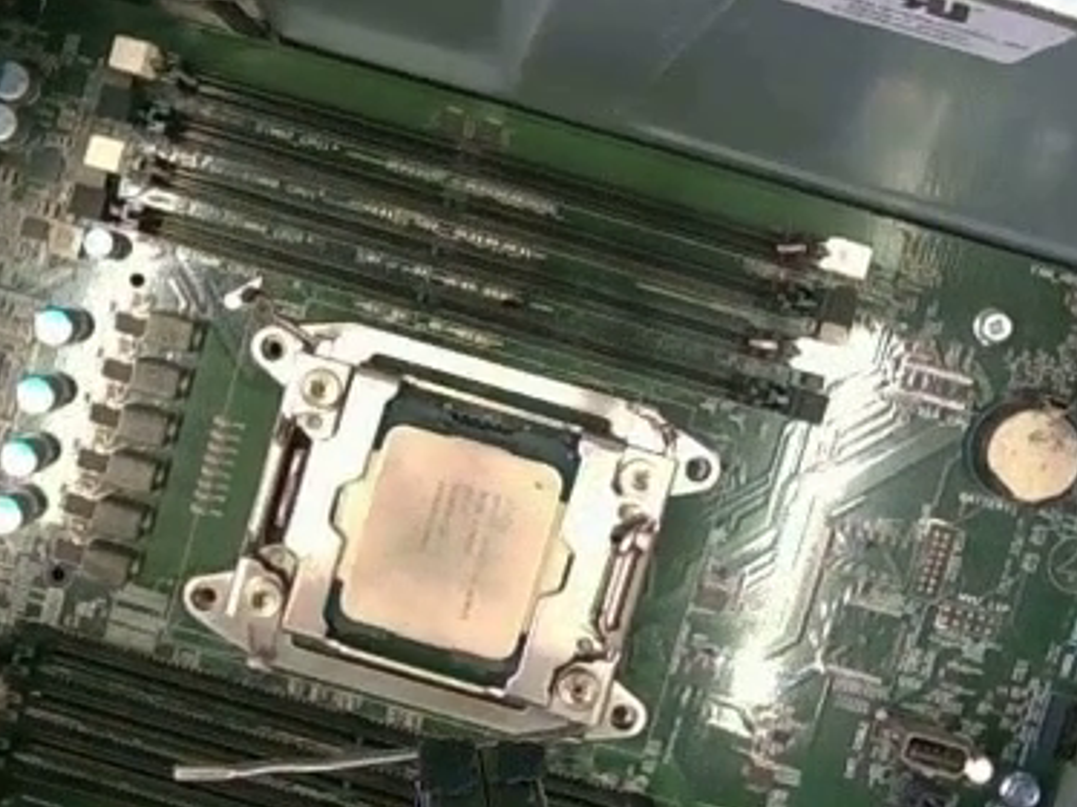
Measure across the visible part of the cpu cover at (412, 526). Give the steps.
Actual span: about 8.4 cm
Edges: (262, 483), (644, 593)
Span in pixels = sqrt((644 - 262)^2 + (593 - 483)^2) = 398 px
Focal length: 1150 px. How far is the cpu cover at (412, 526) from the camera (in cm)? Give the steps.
Distance from the camera = focal length * actual span / span in pixels = 1150 * 8.4 / 398 = 24.3 cm
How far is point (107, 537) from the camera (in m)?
0.25
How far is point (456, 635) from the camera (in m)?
0.24
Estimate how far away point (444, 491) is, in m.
0.24
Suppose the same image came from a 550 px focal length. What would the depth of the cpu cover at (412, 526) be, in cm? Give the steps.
Distance from the camera = focal length * actual span / span in pixels = 550 * 8.4 / 398 = 11.6 cm
